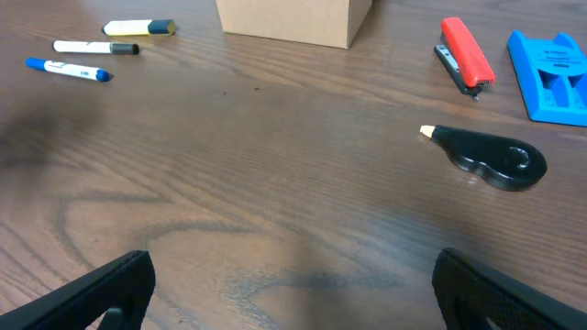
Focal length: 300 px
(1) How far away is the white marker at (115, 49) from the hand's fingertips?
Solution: 45.0 cm
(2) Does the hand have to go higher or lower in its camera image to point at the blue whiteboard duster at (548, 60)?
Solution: Up
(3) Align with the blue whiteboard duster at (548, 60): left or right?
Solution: Right
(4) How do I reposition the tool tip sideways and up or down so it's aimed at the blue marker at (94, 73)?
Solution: Left: 25.0 cm, up: 2.0 cm
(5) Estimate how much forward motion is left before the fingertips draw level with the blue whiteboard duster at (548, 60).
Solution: 24.2 cm
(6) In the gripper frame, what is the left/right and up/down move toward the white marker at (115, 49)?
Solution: Left: 25.0 cm, up: 4.6 cm
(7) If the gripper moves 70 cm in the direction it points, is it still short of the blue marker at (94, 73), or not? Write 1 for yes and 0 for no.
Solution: 0
